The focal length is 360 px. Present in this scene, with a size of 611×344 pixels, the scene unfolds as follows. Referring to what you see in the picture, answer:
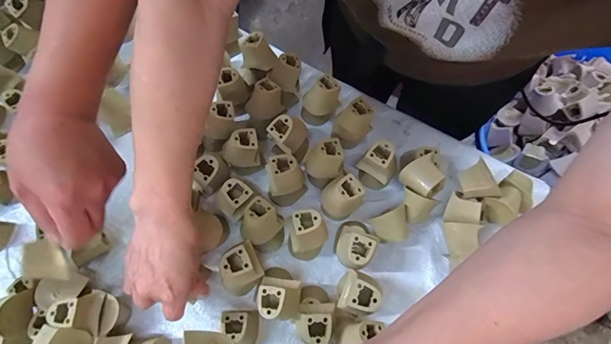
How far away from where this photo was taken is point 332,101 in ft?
1.54

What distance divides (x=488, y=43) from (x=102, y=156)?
34.6 cm

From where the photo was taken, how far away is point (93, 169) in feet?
1.06

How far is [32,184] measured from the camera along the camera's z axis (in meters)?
0.30

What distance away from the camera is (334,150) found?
43.1 centimetres

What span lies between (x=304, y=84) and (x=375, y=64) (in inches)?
4.25

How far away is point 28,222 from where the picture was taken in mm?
467

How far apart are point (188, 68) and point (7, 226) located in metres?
0.38

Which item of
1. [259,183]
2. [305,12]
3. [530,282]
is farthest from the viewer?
[305,12]

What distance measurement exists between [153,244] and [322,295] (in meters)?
0.20

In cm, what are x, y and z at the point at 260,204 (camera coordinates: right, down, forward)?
(-5.2, 3.7, 41.0)

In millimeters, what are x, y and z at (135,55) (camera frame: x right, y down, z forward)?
(-128, -88, 270)

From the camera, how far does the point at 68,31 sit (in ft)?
1.00

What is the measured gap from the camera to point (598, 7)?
0.679 feet

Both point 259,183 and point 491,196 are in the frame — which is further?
point 259,183

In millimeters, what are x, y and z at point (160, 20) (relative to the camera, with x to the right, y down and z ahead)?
(-104, -109, 258)

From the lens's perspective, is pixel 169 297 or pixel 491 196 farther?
pixel 491 196

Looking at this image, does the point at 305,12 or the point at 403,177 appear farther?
the point at 305,12

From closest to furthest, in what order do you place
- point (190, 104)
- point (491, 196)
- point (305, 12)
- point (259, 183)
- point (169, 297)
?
1. point (190, 104)
2. point (169, 297)
3. point (491, 196)
4. point (259, 183)
5. point (305, 12)

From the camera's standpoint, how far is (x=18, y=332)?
1.250 ft

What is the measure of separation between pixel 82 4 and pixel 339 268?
0.38 meters

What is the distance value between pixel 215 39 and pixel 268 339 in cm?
32.8

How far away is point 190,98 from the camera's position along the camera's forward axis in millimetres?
289
